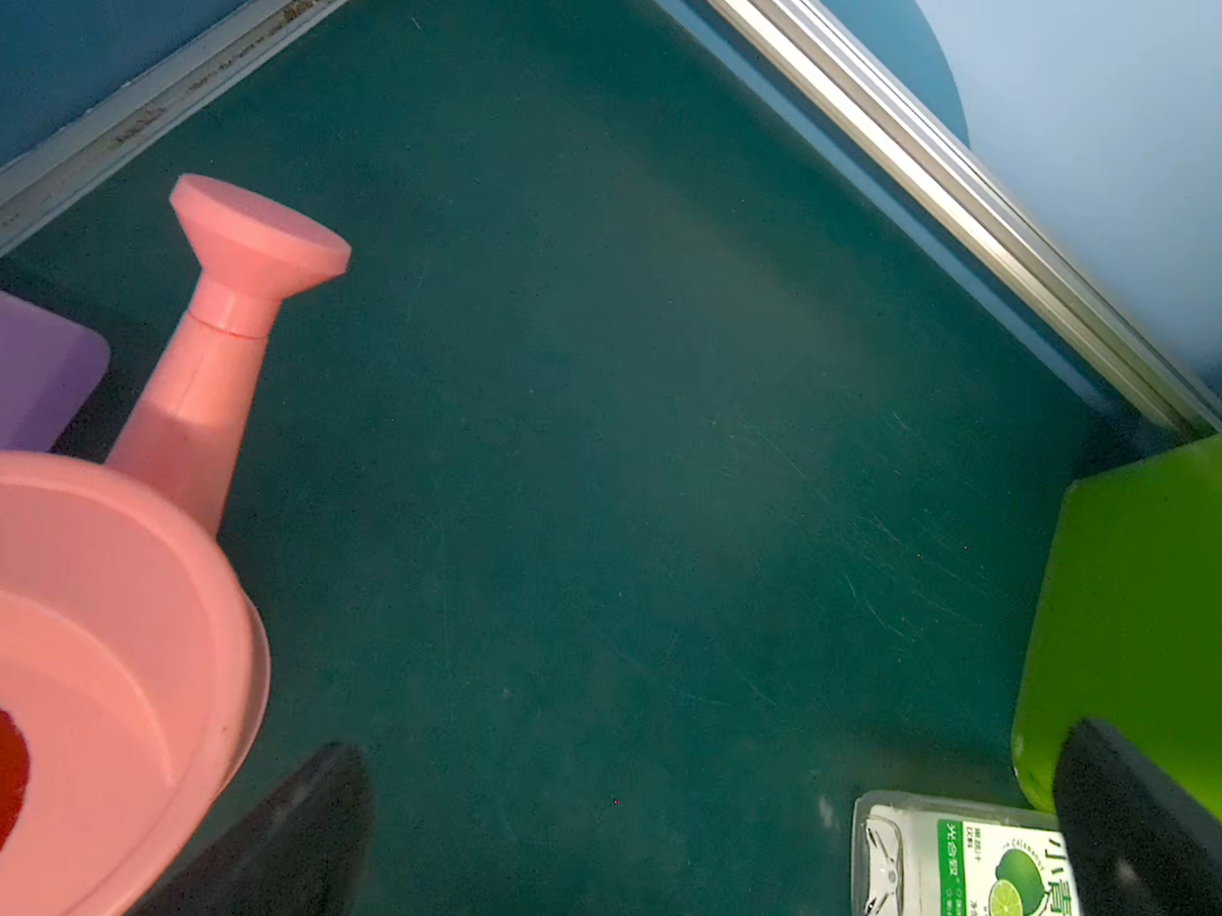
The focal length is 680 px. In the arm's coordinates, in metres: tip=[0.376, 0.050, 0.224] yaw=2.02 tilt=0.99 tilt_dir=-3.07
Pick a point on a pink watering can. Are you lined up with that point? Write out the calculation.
Pink watering can: pixel (12, 664)
Where the gripper would land if lowered vertically: (430, 715)
Error right in the picture ≈ -0.099 m
Error up in the picture ≈ 0.013 m
Picture right, in the arm's axes = (cos(yaw), sin(yaw)) = (cos(2.02), sin(2.02)) = (-0.434, 0.901)
Picture up, in the arm's axes = (-sin(yaw), cos(yaw)) = (-0.901, -0.434)
Move = error right * picture right + error up * picture up = -0.099 * (-0.434, 0.901) + 0.013 * (-0.901, -0.434) = (0.031, -0.095) m
Goal = tip + move = (0.376, 0.050) + (0.031, -0.095) = (0.407, -0.045) m
Distance to move = sqrt(0.031^2 + (-0.095)^2) = 0.100 m
Lined up (within 0.02 m)? 0.100 >= 0.02, so no
